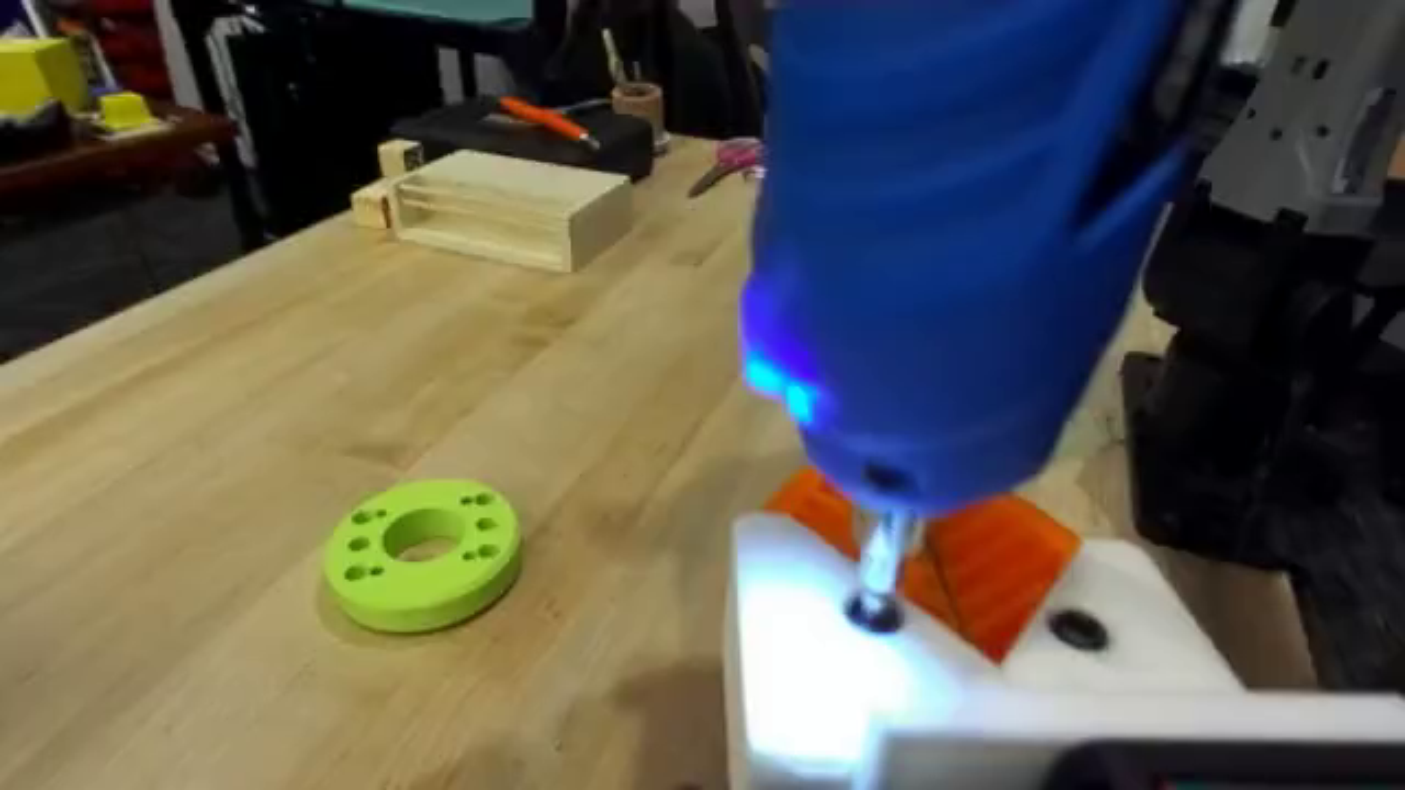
For a two-finger grasp, how wide is the lime-green disc (centimetres)?
8.7
